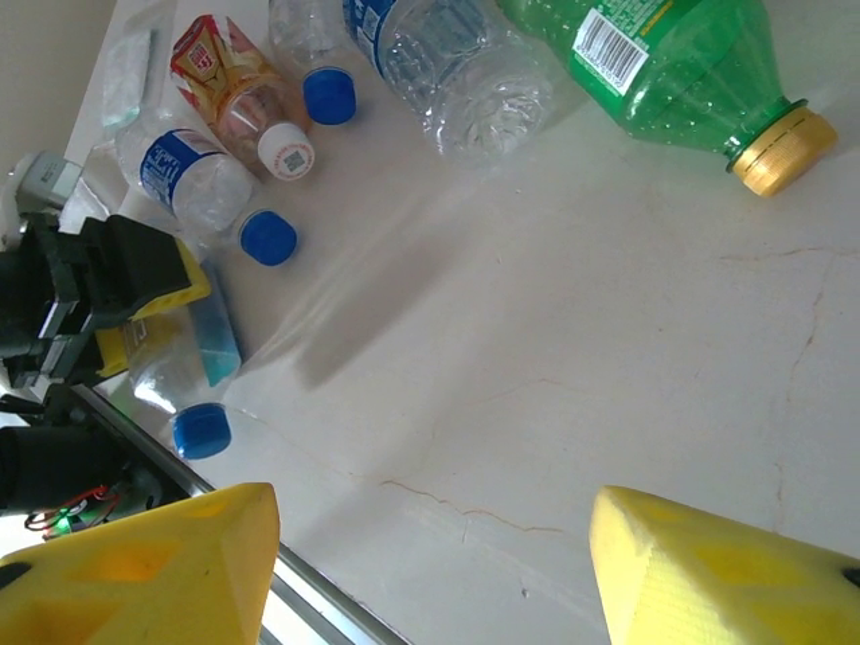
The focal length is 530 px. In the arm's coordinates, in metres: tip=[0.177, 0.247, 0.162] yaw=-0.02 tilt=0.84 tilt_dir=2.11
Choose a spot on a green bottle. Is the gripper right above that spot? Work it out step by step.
Green bottle: pixel (681, 70)
Where the gripper would land: (613, 472)
Gap right in the picture ≈ 0.043 m
Gap up in the picture ≈ 0.143 m
Picture right, in the arm's axes = (cos(yaw), sin(yaw)) = (cos(-0.02), sin(-0.02)) = (1.000, -0.020)
Picture up, in the arm's axes = (-sin(yaw), cos(yaw)) = (0.020, 1.000)
Move = gap right × picture right + gap up × picture up = 0.043 × (1.000, -0.020) + 0.143 × (0.020, 1.000) = (0.046, 0.142) m
Goal = tip + move = (0.177, 0.247) + (0.046, 0.142) = (0.223, 0.389) m
Distance to move = √(0.046² + 0.142²) = 0.149 m
Lined up (within 0.02 m)? 0.149 ≥ 0.02, so no
